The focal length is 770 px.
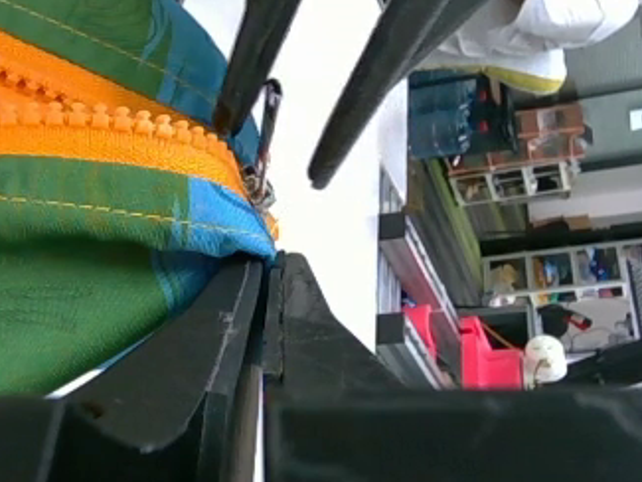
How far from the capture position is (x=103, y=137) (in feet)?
0.40

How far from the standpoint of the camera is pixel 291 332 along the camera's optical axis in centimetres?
10.0

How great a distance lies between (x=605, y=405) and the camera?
3.5cm

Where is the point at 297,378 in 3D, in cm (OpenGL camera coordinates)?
(-0.3, -1.5, -8.5)

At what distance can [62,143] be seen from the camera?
119 millimetres

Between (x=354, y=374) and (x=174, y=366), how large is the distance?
2.1 centimetres

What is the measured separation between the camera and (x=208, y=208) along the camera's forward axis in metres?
0.12

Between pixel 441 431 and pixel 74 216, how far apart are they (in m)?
0.09

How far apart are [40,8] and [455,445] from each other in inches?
5.28

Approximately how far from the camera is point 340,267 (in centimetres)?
65.2

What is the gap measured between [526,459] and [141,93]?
12.8 centimetres

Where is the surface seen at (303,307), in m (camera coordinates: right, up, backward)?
(-0.003, -0.009, -0.110)

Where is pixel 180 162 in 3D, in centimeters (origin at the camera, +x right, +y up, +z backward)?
(-2.3, 1.3, -12.5)

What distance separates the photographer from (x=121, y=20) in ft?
0.49

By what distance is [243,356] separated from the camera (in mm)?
93

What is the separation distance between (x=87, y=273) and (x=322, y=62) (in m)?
0.60

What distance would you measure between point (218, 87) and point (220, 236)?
0.152 ft

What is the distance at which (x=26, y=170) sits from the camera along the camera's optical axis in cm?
11.5
